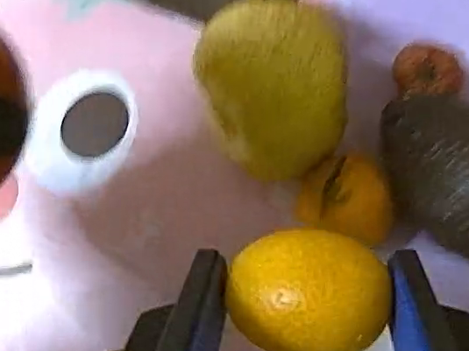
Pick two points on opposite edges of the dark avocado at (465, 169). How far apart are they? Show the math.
Physical span ≈ 5.6 cm
Endpoints: (463, 257), (468, 106)
Span in pixels = √((468 − 463)² + (257 − 106)²) = 151 px
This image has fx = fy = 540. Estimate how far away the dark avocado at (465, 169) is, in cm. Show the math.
Depth = focal length × physical span ÷ span in pixels = 540 × 5.6 ÷ 151 = 20.0 cm
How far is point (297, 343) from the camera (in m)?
0.10
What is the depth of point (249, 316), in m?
0.11
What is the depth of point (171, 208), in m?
0.24
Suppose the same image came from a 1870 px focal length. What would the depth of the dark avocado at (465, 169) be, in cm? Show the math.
Depth = focal length × physical span ÷ span in pixels = 1870 × 5.6 ÷ 151 = 69.4 cm
